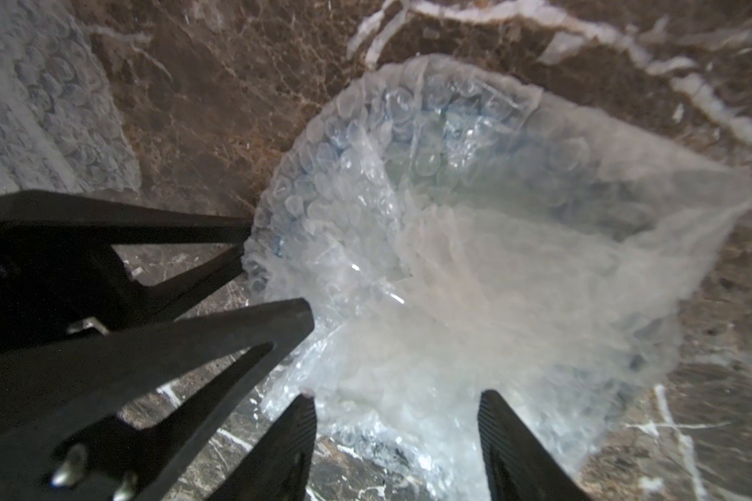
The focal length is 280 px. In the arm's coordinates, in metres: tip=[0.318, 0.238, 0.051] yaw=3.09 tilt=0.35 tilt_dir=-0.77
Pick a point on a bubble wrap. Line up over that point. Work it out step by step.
Bubble wrap: pixel (62, 149)
Going straight down, the gripper lands at: (420, 341)
Error right in the picture ~ -0.201 m
Error up in the picture ~ 0.083 m
Picture right, in the arm's axes = (cos(yaw), sin(yaw)) = (cos(3.09), sin(3.09)) = (-0.999, 0.052)
Picture up, in the arm's axes = (-sin(yaw), cos(yaw)) = (-0.052, -0.999)
Move = error right * picture right + error up * picture up = -0.201 * (-0.999, 0.052) + 0.083 * (-0.052, -0.999) = (0.196, -0.093) m
Target = tip + move = (0.318, 0.238) + (0.196, -0.093) = (0.514, 0.145) m
Length of the move = sqrt(0.196**2 + (-0.093)**2) = 0.217 m
Lined up to begin with (within 0.02 m)? 0.217 >= 0.02, so no
